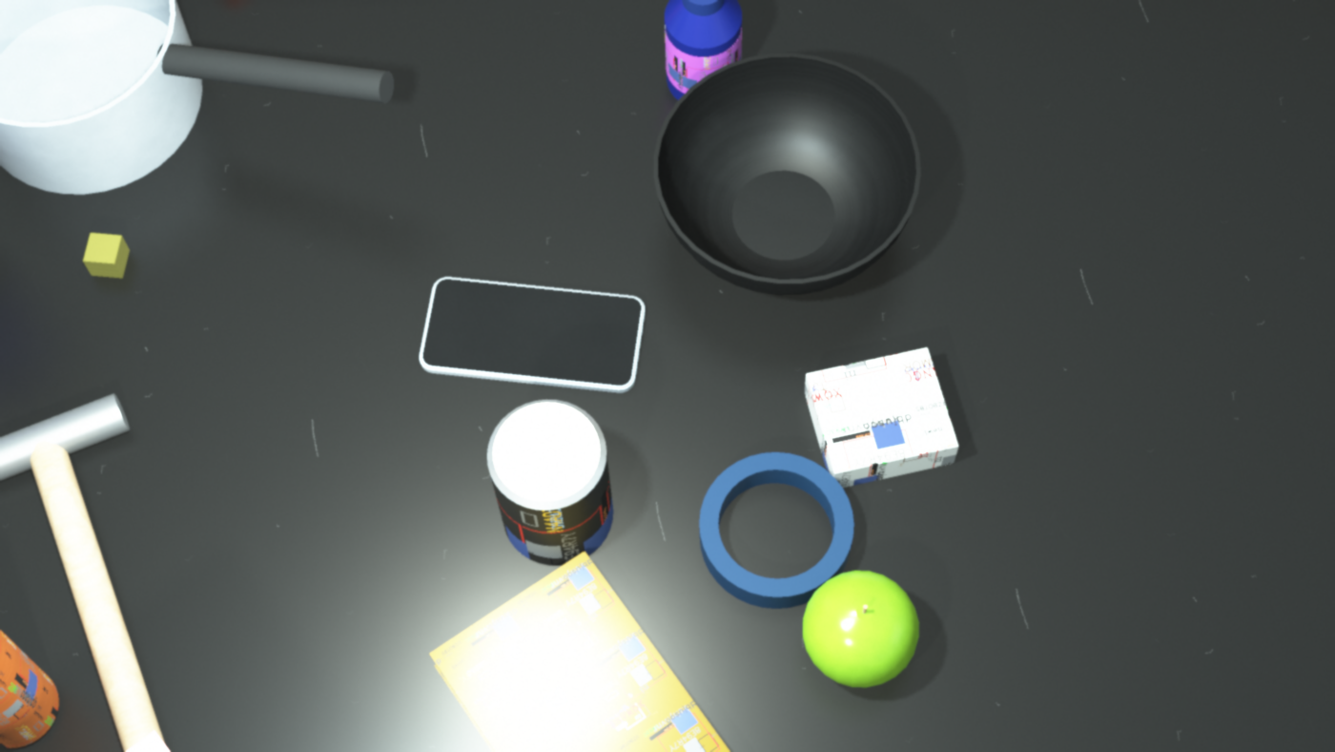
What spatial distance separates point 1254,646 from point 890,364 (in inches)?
11.71

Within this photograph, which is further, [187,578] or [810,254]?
[810,254]

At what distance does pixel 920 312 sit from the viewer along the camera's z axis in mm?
1407

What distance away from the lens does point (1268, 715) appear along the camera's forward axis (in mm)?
1282

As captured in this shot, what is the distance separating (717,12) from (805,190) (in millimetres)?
142

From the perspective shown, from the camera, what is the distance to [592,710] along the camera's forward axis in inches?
49.75

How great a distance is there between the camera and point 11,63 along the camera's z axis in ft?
4.936

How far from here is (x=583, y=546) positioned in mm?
1309

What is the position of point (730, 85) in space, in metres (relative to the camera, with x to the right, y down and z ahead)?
(0.045, -0.205, 1.426)

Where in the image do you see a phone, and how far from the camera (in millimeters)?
(533, 334), 1396 millimeters

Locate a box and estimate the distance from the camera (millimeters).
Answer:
(880, 418), 1340 millimeters

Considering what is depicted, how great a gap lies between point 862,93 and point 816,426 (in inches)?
9.50

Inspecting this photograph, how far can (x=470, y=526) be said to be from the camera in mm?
1346

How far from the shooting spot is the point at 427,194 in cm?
145.5

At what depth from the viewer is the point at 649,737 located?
1.256 metres

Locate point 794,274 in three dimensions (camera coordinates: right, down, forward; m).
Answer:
(0.089, -0.071, 1.413)

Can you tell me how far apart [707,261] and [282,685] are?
39.2 cm

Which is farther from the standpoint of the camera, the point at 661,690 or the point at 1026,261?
the point at 1026,261

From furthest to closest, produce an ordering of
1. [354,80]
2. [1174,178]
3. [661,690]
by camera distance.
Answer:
[1174,178] → [354,80] → [661,690]
